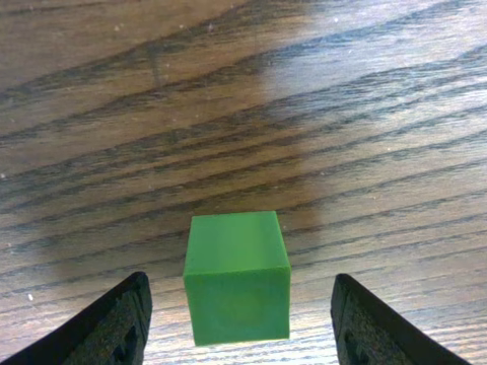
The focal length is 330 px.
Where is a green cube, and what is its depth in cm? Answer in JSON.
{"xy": [235, 276], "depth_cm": 8.0}
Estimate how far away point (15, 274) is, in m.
0.11
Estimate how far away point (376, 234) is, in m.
0.11
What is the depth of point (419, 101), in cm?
8.9
